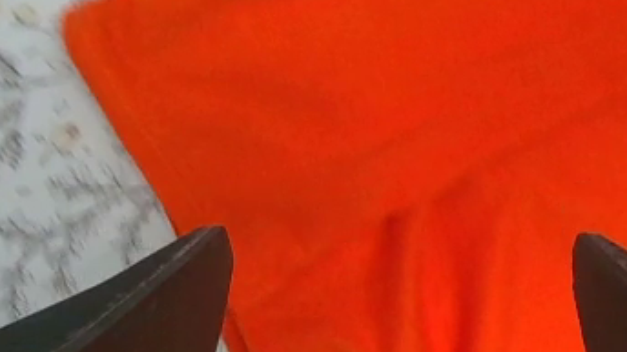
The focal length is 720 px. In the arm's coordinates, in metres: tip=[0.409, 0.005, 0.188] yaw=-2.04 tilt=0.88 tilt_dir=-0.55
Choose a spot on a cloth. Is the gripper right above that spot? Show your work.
Cloth: at (412, 92)
Going straight down, the gripper lands at: (363, 201)
Offset right in the picture ~ 0.022 m
Offset up in the picture ~ 0.048 m
Picture right, in the arm's axes = (cos(yaw), sin(yaw)) = (cos(-2.04), sin(-2.04)) = (-0.452, -0.892)
Picture up, in the arm's axes = (-sin(yaw), cos(yaw)) = (0.892, -0.452)
Move = offset right * picture right + offset up * picture up = 0.022 * (-0.452, -0.892) + 0.048 * (0.892, -0.452) = (0.033, -0.041) m
New position = tip + move = (0.409, 0.005) + (0.033, -0.041) = (0.442, -0.036) m
Length of the move = sqrt(0.033**2 + (-0.041)**2) = 0.053 m
Lined up (within 0.02 m)? 0.053 >= 0.02, so no
